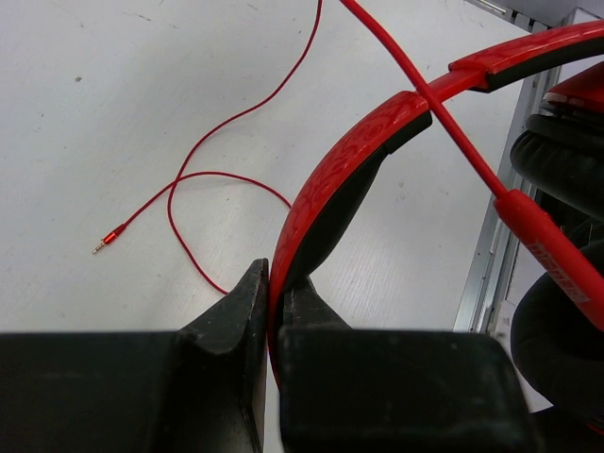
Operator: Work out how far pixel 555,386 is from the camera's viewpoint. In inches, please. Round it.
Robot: The camera is 6 in from pixel 555,386.
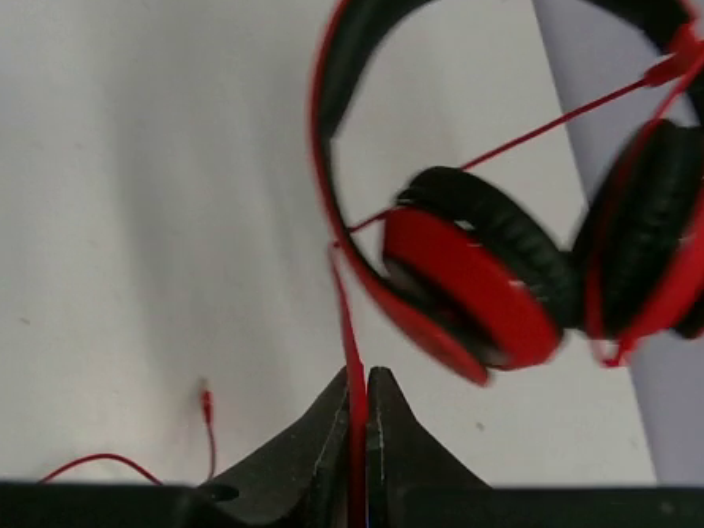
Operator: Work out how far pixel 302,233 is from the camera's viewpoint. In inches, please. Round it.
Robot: The camera is 19 in from pixel 302,233.
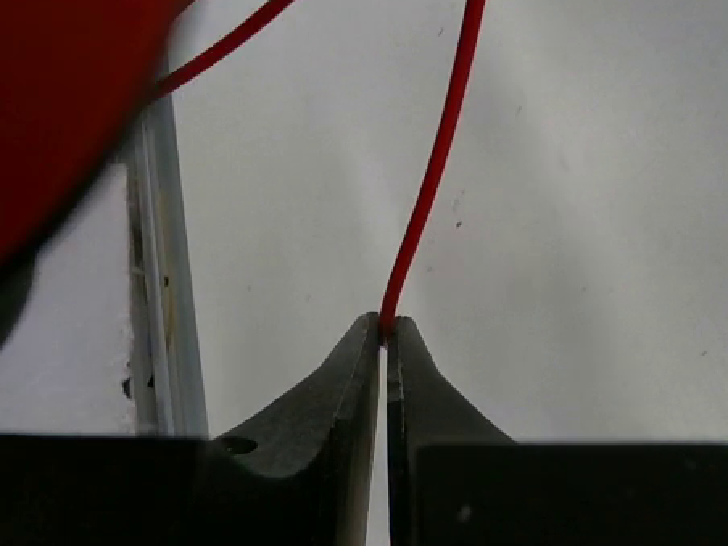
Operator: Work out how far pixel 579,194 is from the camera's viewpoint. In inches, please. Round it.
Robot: The camera is 11 in from pixel 579,194.
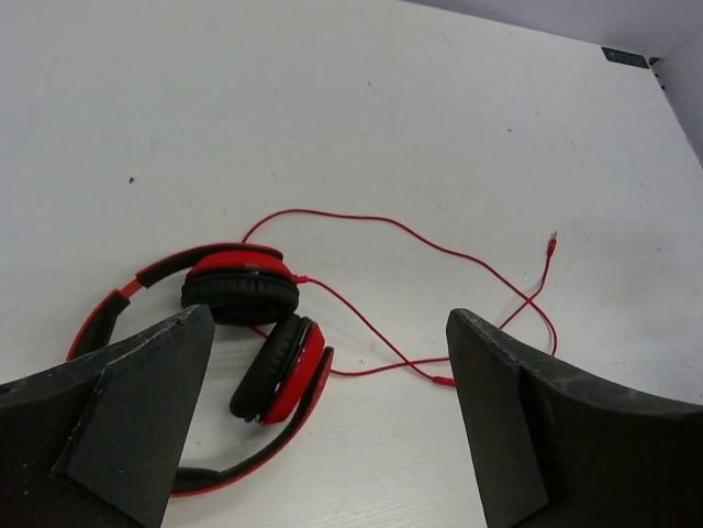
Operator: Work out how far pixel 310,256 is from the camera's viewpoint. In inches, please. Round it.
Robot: The camera is 17 in from pixel 310,256.
